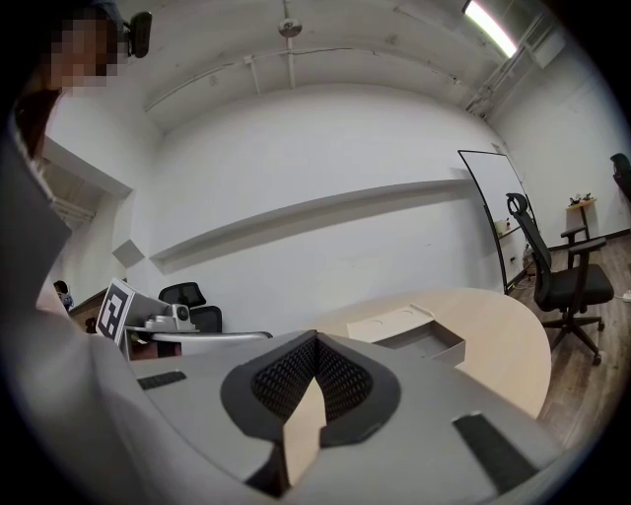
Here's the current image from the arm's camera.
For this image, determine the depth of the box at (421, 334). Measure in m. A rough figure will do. 0.32 meters
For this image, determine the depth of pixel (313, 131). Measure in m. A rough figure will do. 1.00 meters
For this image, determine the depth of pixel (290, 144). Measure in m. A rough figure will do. 0.98 meters
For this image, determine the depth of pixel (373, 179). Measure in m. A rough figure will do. 0.94 meters
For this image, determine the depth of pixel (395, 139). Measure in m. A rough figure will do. 1.02 meters
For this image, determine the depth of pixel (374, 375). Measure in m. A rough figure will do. 0.05 meters
